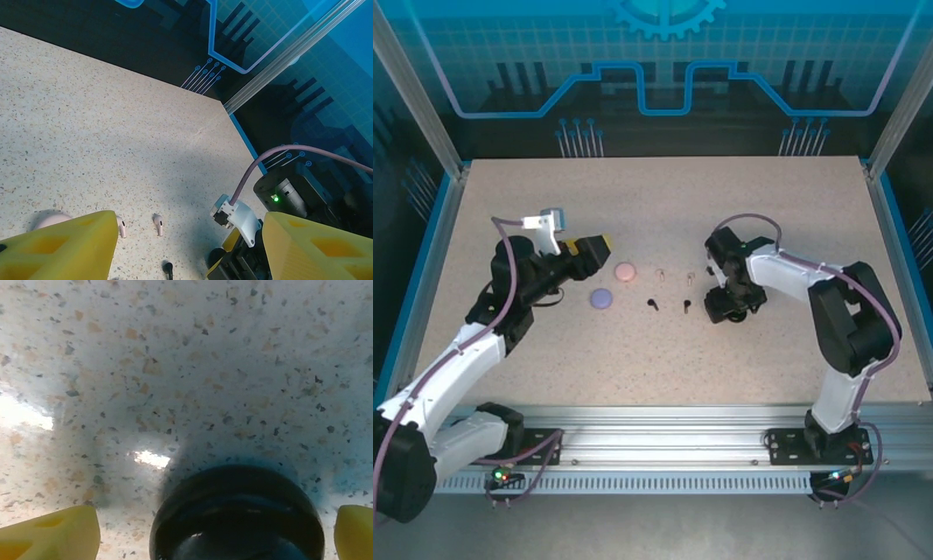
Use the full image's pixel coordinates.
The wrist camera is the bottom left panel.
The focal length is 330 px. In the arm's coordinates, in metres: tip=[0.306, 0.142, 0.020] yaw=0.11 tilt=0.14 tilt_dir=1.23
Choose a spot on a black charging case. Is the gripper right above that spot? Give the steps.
Black charging case: at (235, 530)
Spot straight below the gripper: (216, 521)
Offset right in the picture: about 0.004 m
Offset up in the picture: about 0.006 m (measured parallel to the ground, though from here the point appears below the landing spot)
Picture right, in the arm's axes = (cos(yaw), sin(yaw)) = (cos(0.11), sin(0.11)) = (0.994, 0.110)
Picture up, in the arm's axes = (-sin(yaw), cos(yaw)) = (-0.110, 0.994)
Move = offset right * picture right + offset up * picture up = 0.004 * (0.994, 0.110) + 0.006 * (-0.110, 0.994) = (0.003, 0.006) m
New position = tip + move = (0.306, 0.142) + (0.003, 0.006) = (0.309, 0.148) m
Length of the move = sqrt(0.003^2 + 0.006^2) = 0.007 m
Lined up (within 0.02 m)? 0.007 < 0.02, so yes
